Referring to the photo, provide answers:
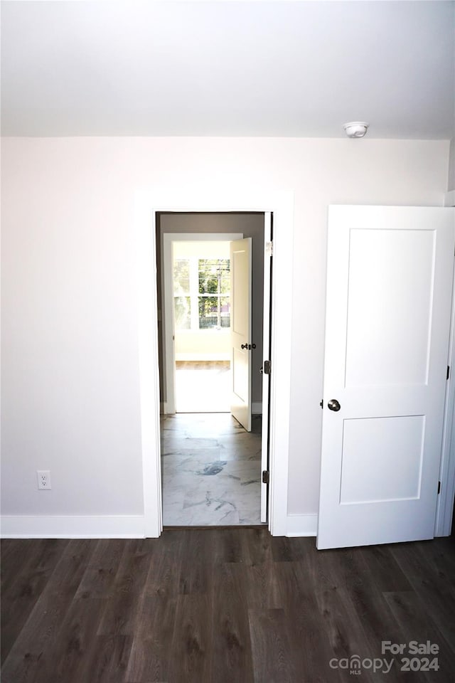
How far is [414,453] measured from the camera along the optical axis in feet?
9.78

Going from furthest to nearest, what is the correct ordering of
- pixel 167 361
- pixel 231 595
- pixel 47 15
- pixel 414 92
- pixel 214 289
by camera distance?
1. pixel 214 289
2. pixel 167 361
3. pixel 231 595
4. pixel 414 92
5. pixel 47 15

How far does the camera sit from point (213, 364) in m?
8.91

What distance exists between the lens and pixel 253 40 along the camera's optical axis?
1.61 m

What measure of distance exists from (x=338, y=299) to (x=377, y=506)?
1322 millimetres

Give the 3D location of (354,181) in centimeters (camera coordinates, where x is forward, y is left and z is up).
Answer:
(286, -76, 96)

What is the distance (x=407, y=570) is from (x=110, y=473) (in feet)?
6.19

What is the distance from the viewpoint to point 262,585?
104 inches

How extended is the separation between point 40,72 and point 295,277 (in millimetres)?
1686

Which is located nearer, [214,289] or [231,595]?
[231,595]

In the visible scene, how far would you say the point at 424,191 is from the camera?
2.91 metres

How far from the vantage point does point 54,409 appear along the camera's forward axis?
9.89ft

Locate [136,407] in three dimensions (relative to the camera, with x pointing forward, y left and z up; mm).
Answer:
(3021, 579, -417)

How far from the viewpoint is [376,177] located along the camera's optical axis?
9.39ft

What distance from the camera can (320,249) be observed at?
289cm

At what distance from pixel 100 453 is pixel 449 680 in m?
2.16

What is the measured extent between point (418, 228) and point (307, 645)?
7.40ft

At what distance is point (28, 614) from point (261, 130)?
282 centimetres

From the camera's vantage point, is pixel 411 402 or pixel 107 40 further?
pixel 411 402

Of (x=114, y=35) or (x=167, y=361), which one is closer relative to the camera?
(x=114, y=35)

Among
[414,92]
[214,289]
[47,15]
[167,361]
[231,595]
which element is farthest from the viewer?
[214,289]

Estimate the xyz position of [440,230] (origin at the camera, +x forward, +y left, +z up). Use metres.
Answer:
(2.79, -1.24, 0.65)

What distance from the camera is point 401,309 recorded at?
2834 millimetres
